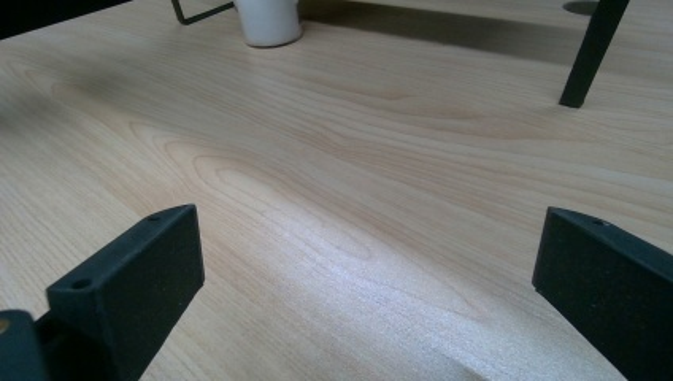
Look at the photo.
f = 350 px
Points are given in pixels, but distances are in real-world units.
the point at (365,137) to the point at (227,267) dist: 143 mm
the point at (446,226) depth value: 202 mm
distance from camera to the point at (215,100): 331 mm
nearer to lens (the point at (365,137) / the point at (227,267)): the point at (227,267)
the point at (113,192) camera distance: 241 mm
